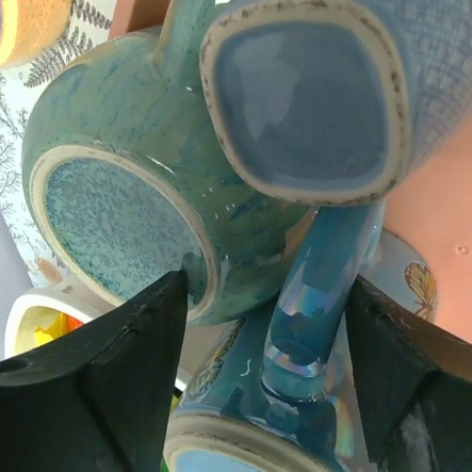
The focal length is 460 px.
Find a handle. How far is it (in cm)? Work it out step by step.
Position in the image: (343, 234)
Edge pixels: (285, 283), (344, 304)
Size in the image = √((344 − 285)² + (304 − 283)²) = 63 px
Actual size ≈ 1.6 cm
Depth = focal length × actual size ÷ size in the image = 460 × 1.6 ÷ 63 = 11.7 cm
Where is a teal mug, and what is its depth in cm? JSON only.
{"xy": [142, 202], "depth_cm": 12.6}
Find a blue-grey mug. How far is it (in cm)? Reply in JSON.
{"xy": [355, 48], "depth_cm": 7.6}
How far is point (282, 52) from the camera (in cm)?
8.1
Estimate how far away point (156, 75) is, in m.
0.118
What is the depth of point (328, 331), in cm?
11.4
